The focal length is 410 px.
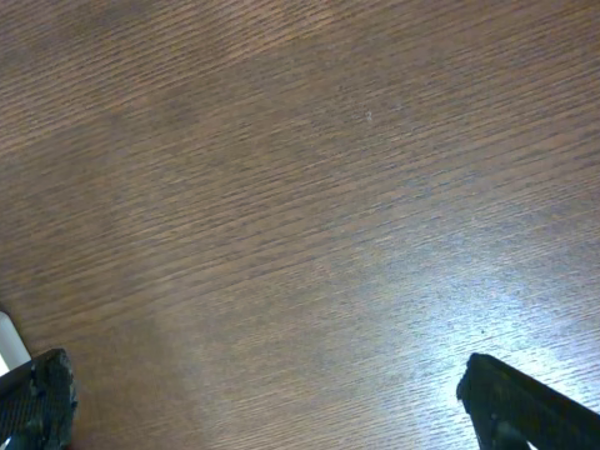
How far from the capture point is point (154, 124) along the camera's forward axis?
192mm

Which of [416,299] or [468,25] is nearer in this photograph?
[468,25]

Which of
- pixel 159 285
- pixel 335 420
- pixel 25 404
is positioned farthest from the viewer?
pixel 335 420

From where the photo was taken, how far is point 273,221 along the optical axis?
20.5 cm

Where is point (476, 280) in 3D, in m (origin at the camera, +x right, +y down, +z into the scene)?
(0.091, 0.029, 0.217)

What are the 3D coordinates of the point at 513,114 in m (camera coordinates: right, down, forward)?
(0.101, -0.053, 0.201)

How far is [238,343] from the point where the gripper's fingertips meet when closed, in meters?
0.129

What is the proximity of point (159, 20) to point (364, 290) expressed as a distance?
16.6 centimetres

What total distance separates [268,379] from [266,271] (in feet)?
0.203

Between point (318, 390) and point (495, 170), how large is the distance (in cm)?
14.7

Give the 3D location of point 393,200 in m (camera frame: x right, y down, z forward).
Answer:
(0.046, -0.012, 0.206)

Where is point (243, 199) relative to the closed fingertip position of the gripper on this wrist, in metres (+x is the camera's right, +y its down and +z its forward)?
(-0.021, -0.047, 0.107)

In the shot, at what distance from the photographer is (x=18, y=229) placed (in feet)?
0.651

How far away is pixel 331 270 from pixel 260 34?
12.0cm

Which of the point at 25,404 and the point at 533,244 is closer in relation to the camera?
the point at 25,404

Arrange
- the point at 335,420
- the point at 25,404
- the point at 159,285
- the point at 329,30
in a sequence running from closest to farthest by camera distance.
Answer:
the point at 25,404
the point at 329,30
the point at 159,285
the point at 335,420

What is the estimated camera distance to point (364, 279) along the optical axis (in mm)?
214

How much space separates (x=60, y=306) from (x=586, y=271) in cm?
27.7

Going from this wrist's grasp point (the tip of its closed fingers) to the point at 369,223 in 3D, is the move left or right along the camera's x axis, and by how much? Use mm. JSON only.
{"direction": "right", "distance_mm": 42}

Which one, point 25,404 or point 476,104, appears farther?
point 476,104

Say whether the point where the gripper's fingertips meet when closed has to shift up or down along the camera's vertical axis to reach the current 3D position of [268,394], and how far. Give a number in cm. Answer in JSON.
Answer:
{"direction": "down", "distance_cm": 6.0}

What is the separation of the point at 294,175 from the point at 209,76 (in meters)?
0.062

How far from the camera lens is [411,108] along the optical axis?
198mm

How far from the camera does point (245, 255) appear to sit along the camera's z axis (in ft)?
0.682

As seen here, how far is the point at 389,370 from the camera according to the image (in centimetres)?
22.5

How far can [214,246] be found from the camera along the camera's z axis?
0.676 feet

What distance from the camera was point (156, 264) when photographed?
20.6 cm
